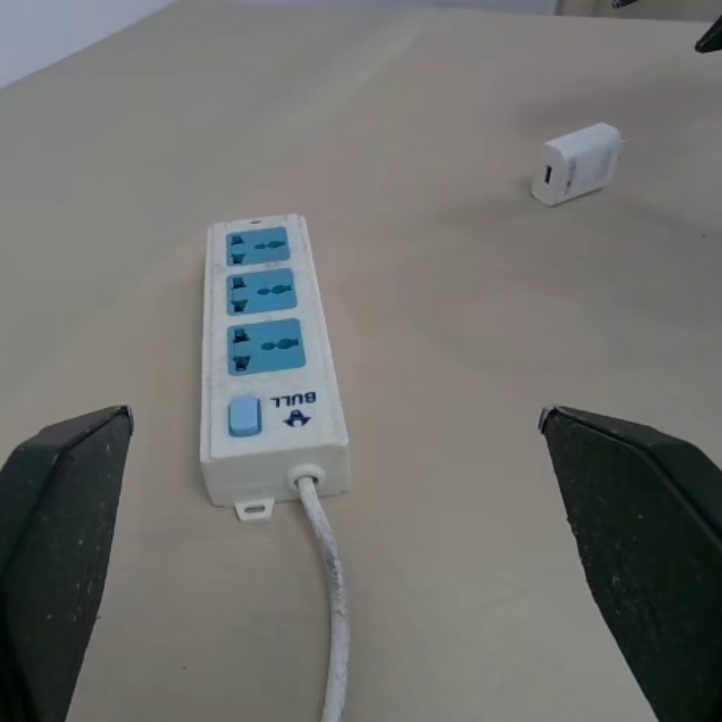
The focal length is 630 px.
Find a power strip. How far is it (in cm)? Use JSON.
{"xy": [272, 419], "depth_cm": 24.7}
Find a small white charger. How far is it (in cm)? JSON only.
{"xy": [579, 162], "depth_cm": 37.3}
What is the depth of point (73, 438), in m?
0.081
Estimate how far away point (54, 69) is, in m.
0.685
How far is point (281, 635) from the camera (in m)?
0.219
